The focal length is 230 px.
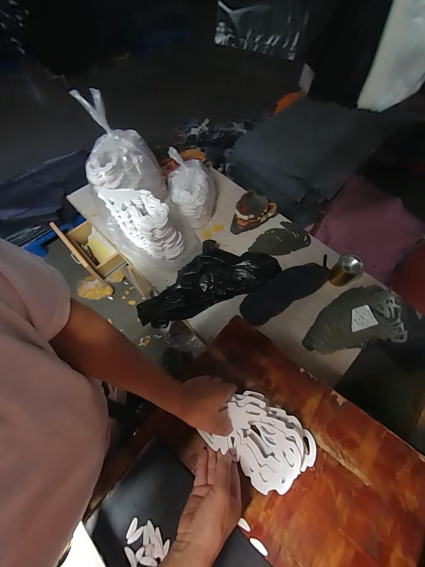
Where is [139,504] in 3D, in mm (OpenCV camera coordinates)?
(-132, 398, 410)

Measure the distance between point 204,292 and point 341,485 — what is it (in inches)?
21.00

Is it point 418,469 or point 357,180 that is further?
point 357,180

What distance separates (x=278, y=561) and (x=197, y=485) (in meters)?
0.18

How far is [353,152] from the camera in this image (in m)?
1.31

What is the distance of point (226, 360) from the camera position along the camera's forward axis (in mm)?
544

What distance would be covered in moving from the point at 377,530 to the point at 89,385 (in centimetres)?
54.4

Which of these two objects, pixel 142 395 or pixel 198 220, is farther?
pixel 198 220

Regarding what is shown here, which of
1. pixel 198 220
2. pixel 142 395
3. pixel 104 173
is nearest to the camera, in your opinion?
pixel 142 395

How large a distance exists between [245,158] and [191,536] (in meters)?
1.61

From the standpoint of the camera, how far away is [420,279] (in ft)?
5.20

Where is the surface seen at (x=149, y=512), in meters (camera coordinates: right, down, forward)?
(-0.113, 0.410, 0.407)

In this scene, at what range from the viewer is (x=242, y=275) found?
2.336 ft

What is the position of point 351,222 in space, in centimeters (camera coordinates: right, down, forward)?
(86.3, -38.2, 146.1)

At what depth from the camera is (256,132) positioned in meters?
1.36

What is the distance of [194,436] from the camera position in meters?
0.46

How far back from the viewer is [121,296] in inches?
61.60

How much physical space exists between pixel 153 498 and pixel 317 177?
1.65 m

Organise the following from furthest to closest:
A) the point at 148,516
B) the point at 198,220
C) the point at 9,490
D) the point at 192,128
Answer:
the point at 192,128 > the point at 198,220 > the point at 148,516 > the point at 9,490

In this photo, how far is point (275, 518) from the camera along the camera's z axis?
0.41m

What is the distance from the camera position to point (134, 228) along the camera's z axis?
700 mm

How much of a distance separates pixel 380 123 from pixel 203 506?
1.65m

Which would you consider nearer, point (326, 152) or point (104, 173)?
point (104, 173)
